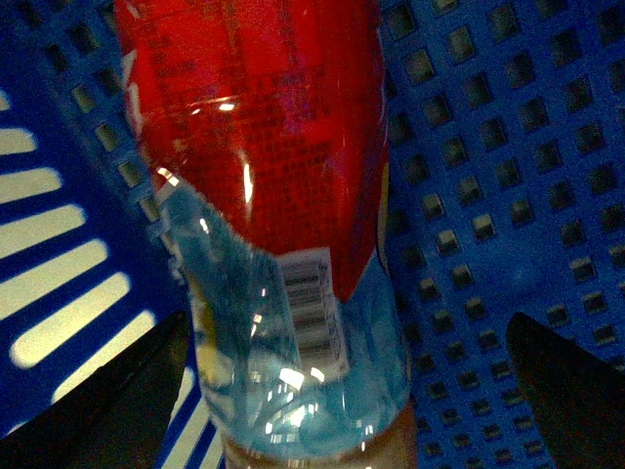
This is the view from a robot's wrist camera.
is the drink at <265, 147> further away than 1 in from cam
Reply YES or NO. YES
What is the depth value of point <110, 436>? Maybe 0.068 m.
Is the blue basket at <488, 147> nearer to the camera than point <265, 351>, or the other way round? Point <265, 351>, by the look of it.
